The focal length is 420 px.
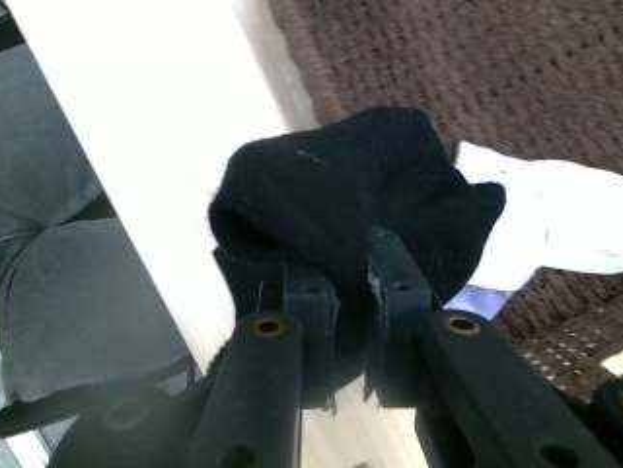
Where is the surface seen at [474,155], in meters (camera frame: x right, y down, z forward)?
(0.123, -0.060, 0.323)

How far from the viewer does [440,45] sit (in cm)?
32.3

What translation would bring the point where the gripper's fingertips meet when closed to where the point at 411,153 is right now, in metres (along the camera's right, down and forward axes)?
(0.031, -0.037, 0.046)

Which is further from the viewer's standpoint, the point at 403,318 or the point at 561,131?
the point at 561,131

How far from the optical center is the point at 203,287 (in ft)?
1.181

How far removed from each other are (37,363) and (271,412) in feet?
1.647

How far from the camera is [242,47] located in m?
0.331

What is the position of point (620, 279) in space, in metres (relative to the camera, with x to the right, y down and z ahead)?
(0.244, 0.036, 0.338)

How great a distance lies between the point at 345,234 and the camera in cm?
10.3

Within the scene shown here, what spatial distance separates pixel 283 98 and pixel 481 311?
22.7 centimetres

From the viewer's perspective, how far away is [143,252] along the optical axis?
0.358 metres

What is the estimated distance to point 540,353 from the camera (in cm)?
31.6

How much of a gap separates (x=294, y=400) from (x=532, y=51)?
13.91 inches

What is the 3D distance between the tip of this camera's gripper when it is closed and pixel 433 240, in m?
0.043

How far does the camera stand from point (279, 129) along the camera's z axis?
0.339 meters

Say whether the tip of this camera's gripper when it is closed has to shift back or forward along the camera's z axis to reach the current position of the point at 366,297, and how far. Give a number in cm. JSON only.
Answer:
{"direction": "back", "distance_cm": 2.0}

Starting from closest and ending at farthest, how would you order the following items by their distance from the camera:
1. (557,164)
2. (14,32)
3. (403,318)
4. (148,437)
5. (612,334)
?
(148,437)
(403,318)
(612,334)
(557,164)
(14,32)

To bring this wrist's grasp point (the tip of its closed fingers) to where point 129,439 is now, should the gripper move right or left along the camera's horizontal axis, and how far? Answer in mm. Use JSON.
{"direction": "left", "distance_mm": 29}

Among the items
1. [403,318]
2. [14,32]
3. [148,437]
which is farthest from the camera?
[14,32]

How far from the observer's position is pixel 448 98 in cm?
32.7

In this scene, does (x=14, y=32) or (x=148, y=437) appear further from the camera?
(x=14, y=32)

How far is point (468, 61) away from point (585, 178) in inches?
4.94

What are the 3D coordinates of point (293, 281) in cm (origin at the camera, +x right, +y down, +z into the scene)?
(-0.4, 1.0, 8.6)

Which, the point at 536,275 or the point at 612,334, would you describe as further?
the point at 536,275

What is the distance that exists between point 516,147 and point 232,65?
231mm

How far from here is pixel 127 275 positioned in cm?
45.3

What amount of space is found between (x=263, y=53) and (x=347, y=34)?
0.066 m
